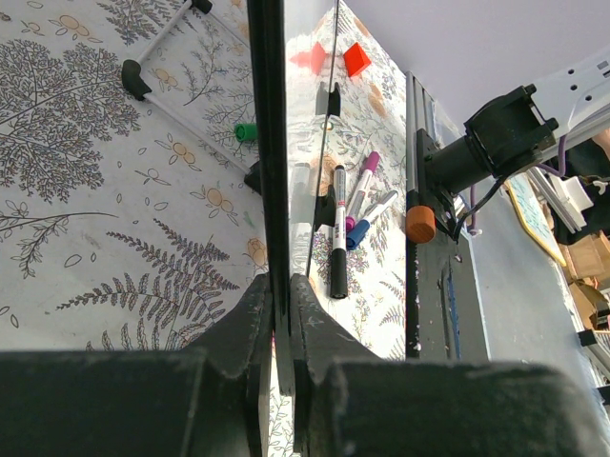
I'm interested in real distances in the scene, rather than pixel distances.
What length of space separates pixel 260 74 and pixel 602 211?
176.5 cm

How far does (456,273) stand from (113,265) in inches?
15.46

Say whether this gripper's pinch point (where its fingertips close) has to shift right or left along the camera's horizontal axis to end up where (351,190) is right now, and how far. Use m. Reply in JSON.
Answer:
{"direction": "right", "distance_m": 0.052}

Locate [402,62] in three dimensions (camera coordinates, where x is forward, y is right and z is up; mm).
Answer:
(785, 184, 315)

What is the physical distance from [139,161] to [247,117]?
0.389 ft

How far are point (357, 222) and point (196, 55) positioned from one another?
0.188 m

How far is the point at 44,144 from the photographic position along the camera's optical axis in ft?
0.614

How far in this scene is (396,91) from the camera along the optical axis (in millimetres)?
663

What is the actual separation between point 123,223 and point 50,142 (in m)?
0.051

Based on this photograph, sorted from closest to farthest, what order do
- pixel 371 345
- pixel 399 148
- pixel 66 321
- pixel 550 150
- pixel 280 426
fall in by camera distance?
pixel 66 321
pixel 280 426
pixel 371 345
pixel 550 150
pixel 399 148

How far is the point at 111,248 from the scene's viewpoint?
18.8 cm

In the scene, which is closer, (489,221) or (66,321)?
(66,321)

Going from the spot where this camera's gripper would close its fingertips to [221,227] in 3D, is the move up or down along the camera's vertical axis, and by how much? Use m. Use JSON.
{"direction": "up", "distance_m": 0.021}

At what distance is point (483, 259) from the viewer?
0.576 m

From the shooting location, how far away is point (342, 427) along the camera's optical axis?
3.1 centimetres

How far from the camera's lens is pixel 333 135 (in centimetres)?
42.0

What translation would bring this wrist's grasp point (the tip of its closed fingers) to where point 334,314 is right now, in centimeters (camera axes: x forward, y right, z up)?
(13.6, 2.9, -3.9)

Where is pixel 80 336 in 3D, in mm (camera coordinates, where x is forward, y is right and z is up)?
(160, -91, -44)

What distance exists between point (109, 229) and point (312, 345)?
0.480ft

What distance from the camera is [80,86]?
0.218 meters

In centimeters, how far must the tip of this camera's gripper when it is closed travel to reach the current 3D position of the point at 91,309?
8.5

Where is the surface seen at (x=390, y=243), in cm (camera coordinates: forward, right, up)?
(39.8, 8.1, -1.4)

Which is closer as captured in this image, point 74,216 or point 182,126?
point 74,216

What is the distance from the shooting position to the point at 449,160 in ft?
1.747

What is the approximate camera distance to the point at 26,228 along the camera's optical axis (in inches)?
6.44

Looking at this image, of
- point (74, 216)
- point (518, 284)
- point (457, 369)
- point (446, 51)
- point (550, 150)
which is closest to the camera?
point (457, 369)
